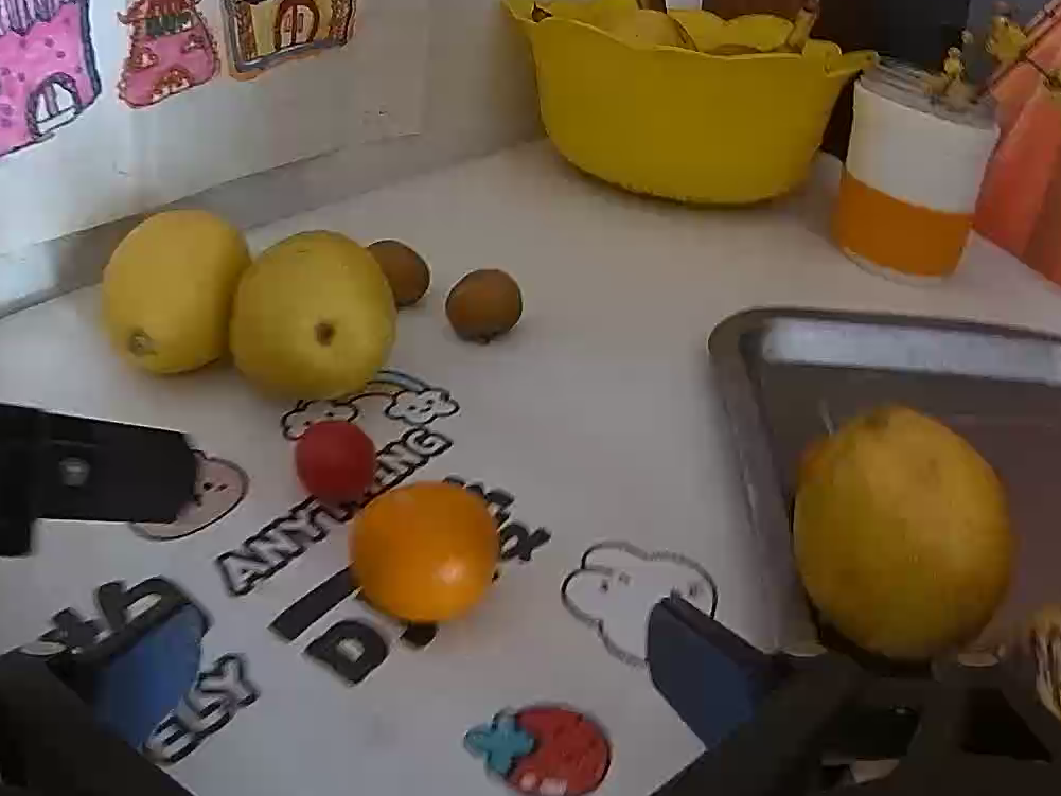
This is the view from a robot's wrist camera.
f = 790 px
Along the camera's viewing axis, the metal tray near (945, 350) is 10.8 in out.
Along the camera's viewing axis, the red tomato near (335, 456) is 8.3 in out.
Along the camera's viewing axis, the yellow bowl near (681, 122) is 14.0 in out.
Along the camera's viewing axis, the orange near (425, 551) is 6.8 in out.
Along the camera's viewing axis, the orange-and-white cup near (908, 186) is 12.8 in out.
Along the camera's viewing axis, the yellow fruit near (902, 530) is 5.7 in out.
